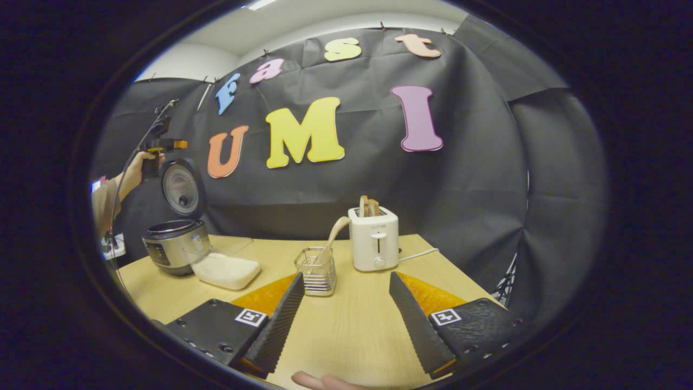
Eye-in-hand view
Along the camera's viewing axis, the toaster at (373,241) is 42.1 centimetres out.
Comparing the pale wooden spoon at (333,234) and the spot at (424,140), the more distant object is the spot at (424,140).
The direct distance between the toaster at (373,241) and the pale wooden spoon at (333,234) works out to 10.1 centimetres.
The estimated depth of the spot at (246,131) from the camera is 72.7 centimetres.
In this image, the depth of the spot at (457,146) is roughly 52.1 centimetres.
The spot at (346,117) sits 59.3 centimetres from the camera.
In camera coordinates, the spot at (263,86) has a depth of 67.3 centimetres.
